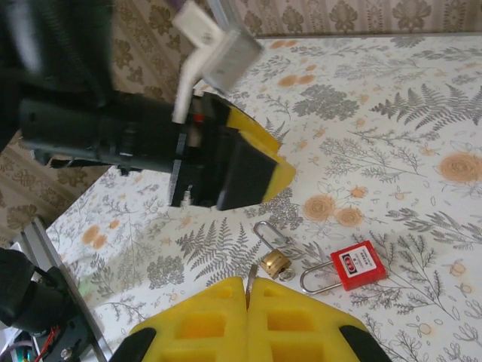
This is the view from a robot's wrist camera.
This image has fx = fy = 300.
Sliding the small brass padlock at (275, 263) straight sideways in the image until it meets the red padlock at (358, 267), which direction would it travel: right or left? Right.
In a mirrored, selfie-style preview of this shot, which way from the small brass padlock at (275, 263) is the red padlock at (358, 267): left or right? Left.
